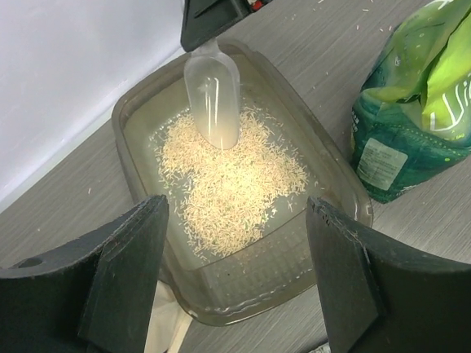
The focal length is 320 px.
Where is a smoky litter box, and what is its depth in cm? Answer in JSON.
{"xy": [222, 288], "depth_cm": 35.9}
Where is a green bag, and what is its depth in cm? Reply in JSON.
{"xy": [428, 105], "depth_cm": 25.6}
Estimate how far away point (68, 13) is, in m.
0.46
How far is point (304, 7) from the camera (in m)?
0.59
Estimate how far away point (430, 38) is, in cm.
27.7
